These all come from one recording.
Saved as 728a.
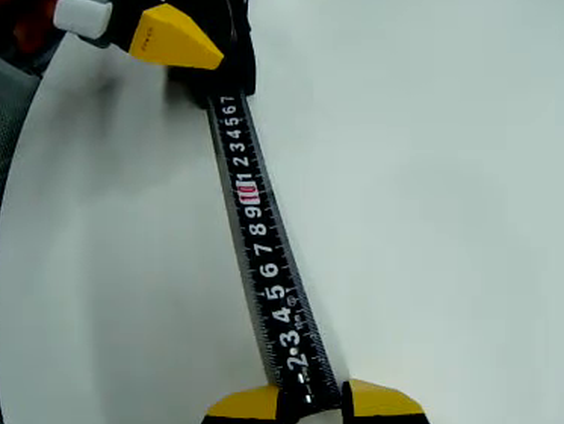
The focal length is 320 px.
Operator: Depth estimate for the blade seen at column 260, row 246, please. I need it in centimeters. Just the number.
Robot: 13.2
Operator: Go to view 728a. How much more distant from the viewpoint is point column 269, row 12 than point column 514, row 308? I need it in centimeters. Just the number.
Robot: 12.0
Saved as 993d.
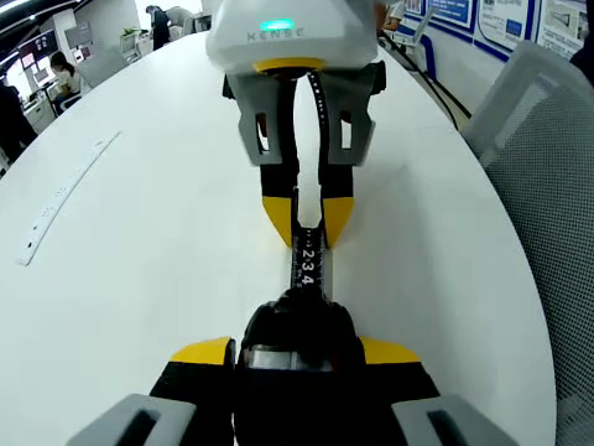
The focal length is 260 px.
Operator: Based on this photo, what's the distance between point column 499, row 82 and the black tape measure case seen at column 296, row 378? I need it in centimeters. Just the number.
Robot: 40.3
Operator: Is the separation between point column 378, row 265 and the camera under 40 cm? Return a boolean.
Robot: true
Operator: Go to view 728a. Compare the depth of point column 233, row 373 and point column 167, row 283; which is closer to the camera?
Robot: point column 233, row 373
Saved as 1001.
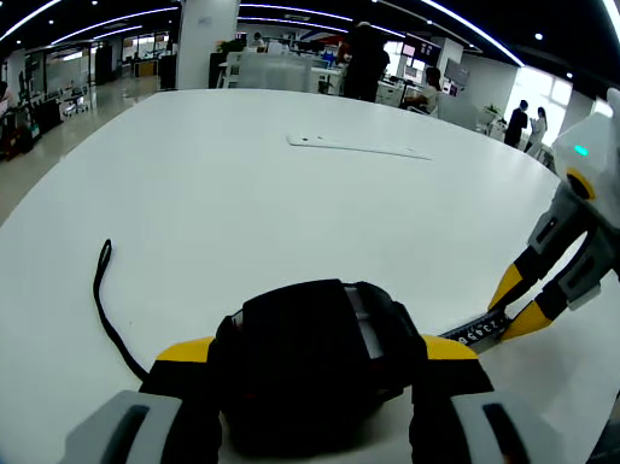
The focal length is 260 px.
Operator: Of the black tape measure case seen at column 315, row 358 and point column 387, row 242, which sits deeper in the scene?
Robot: point column 387, row 242
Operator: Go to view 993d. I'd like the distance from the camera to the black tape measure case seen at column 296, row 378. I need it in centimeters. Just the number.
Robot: 7.4
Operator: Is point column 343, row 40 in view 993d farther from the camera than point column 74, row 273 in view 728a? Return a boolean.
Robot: false
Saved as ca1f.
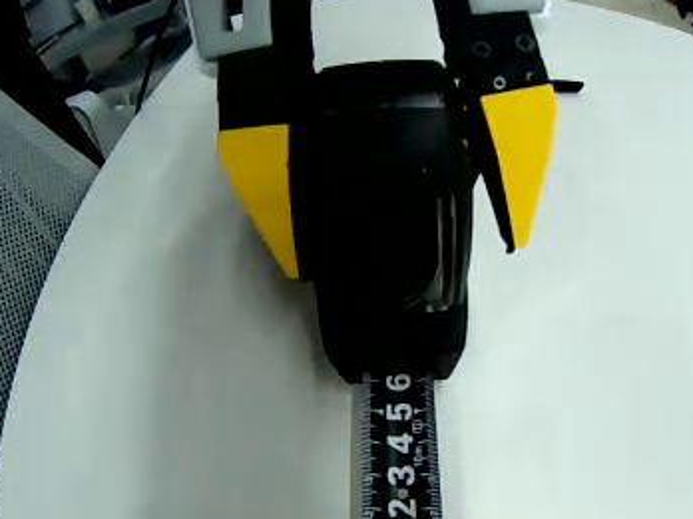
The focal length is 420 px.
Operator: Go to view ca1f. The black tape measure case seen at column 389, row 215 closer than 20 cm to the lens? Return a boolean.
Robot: true
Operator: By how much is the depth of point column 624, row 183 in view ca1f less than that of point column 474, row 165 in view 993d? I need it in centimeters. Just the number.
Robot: 7.3
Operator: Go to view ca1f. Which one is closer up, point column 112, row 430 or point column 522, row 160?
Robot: point column 522, row 160
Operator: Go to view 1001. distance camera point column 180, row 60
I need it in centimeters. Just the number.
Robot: 377.0
